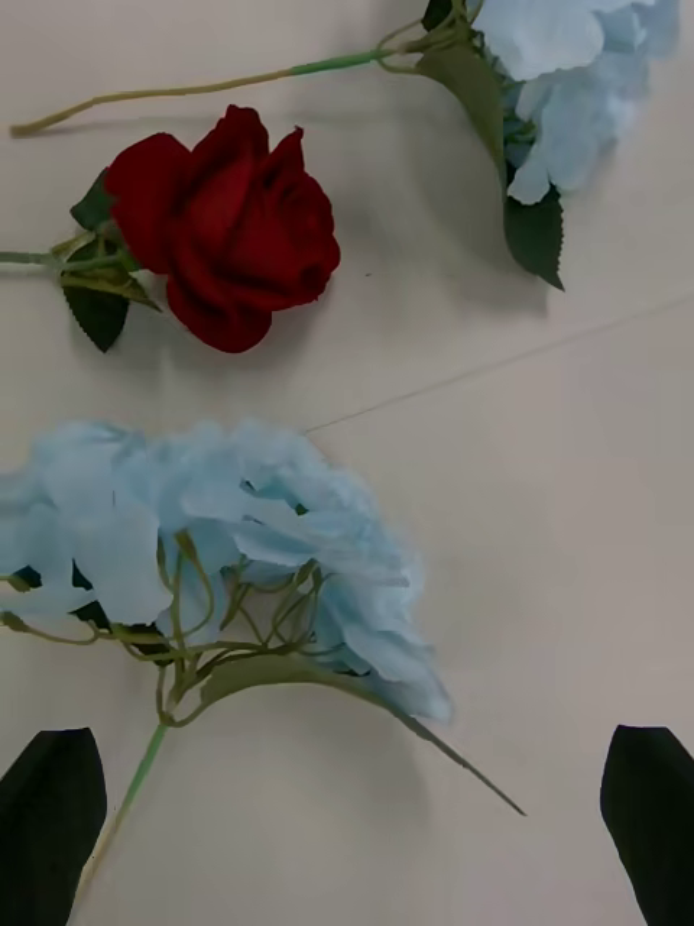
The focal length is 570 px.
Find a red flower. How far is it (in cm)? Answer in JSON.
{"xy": [230, 233], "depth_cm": 21.2}
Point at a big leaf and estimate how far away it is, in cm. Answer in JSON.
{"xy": [224, 680], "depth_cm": 21.6}
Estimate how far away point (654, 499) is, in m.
0.240
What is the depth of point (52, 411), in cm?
27.6
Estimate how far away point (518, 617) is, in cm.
23.9
